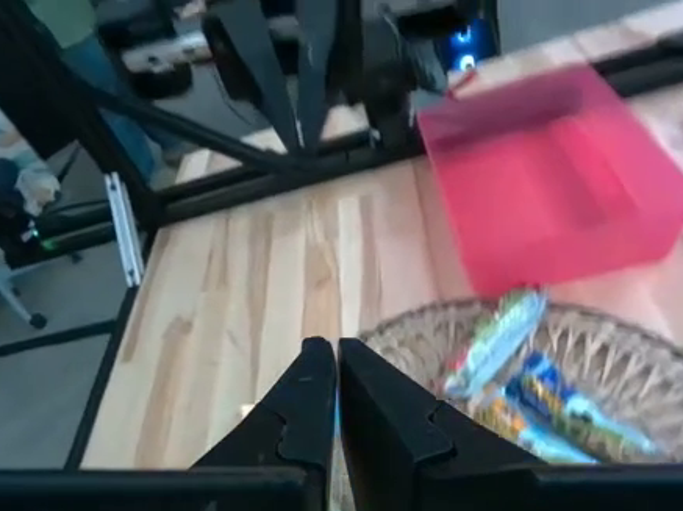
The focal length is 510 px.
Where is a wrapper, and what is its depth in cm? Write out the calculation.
Location: (546, 396)
Edges: (567, 440), (596, 405)
Apparent span = √((596 - 567)² + (440 - 405)²) = 45 px
Physical span ≈ 3.2 cm
Depth = focal length · physical span / apparent span = 510 · 3.2 / 45 = 36.3 cm
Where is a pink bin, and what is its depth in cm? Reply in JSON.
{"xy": [571, 197], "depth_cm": 51.4}
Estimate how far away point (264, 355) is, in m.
0.520
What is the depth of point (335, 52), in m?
0.242
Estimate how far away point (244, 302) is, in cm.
58.3
